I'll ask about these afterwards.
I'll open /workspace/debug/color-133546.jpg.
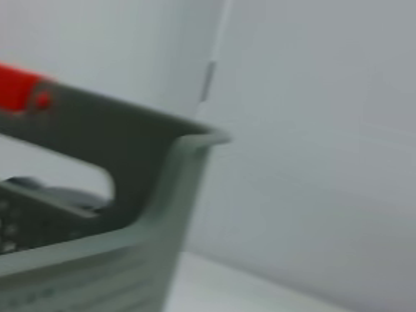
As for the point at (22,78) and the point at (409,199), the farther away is the point at (409,199).
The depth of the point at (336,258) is 91.4 cm.
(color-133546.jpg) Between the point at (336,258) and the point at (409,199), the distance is 9.5 cm.
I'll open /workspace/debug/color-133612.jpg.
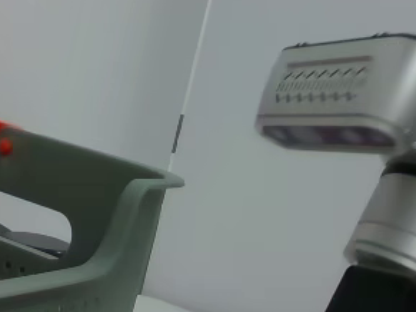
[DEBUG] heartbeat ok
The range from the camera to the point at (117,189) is 44.0 cm.
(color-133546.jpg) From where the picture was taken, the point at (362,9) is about 89.7 cm away.
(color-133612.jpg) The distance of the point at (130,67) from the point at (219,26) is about 14.7 cm.
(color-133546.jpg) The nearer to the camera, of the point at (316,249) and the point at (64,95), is the point at (64,95).
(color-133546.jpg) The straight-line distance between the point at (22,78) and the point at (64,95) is 3.2 cm.
